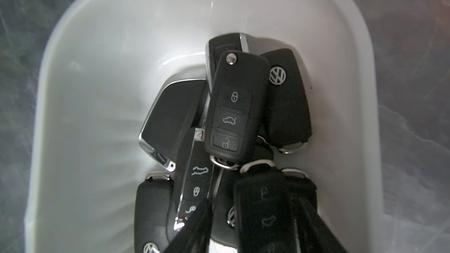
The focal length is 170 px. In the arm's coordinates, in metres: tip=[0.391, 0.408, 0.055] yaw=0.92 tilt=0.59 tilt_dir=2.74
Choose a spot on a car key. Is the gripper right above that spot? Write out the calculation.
Car key: at (287, 116)
Spot straight below the gripper: (247, 208)
Gap right in the image ≈ 0.024 m
Gap up in the image ≈ 0.050 m
Image right, in the arm's axes = (cos(yaw), sin(yaw)) = (cos(0.92), sin(0.92)) = (0.606, 0.796)
Image up, in the arm's axes = (-sin(yaw), cos(yaw)) = (-0.796, 0.606)
Move = gap right · image right + gap up · image up = 0.024 · (0.606, 0.796) + 0.050 · (-0.796, 0.606) = (-0.025, 0.049) m
New position = tip + move = (0.391, 0.408) + (-0.025, 0.049) = (0.366, 0.457) m
Length of the move = √((-0.025)² + 0.049²) = 0.055 m
Lined up (within 0.02 m)? 0.055 ≥ 0.02, so no
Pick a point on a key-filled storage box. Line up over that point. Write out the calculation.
Key-filled storage box: at (130, 36)
Spot straight below the gripper: (247, 208)
Gap right in the image ≈ -0.077 m
Gap up in the image ≈ 0.097 m
Image right, in the arm's axes = (cos(yaw), sin(yaw)) = (cos(0.92), sin(0.92)) = (0.606, 0.796)
Image up, in the arm's axes = (-sin(yaw), cos(yaw)) = (-0.796, 0.606)
Move = gap right · image right + gap up · image up = -0.077 · (0.606, 0.796) + 0.097 · (-0.796, 0.606) = (-0.124, -0.003) m
New position = tip + move = (0.391, 0.408) + (-0.124, -0.003) = (0.267, 0.405) m
Length of the move = √((-0.124)² + (-0.003)²) = 0.124 m
Lined up already (within 0.02 m)? 0.124 ≥ 0.02, so no
